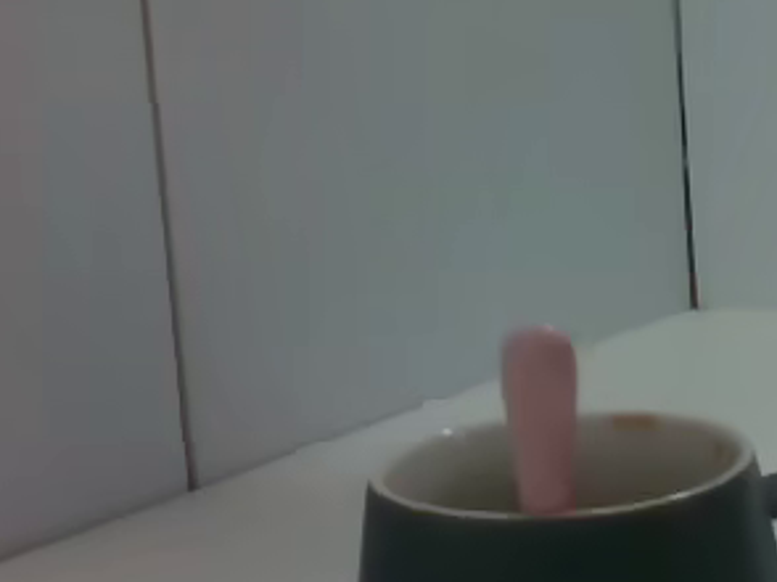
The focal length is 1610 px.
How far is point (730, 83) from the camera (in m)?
0.908
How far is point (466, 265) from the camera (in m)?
0.774
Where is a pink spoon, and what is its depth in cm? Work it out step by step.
Location: (540, 387)
Edge pixels: (508, 421), (574, 421)
Size in the image = 574 - 508 = 66 px
Actual size ≈ 1.5 cm
Depth = focal length · actual size / size in the image = 1610 · 1.5 / 66 = 36.6 cm
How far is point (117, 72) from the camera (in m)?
0.609
